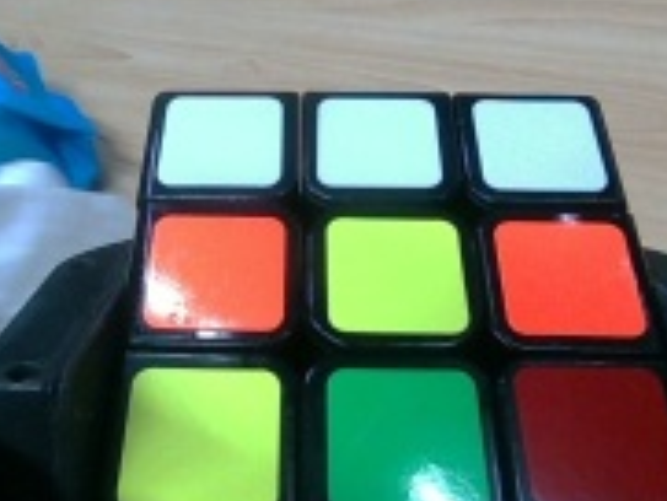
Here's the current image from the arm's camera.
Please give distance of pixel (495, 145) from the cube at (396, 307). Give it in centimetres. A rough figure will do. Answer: around 3 cm
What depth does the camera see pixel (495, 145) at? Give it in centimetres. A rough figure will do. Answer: around 10 cm
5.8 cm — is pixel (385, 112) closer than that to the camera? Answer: no
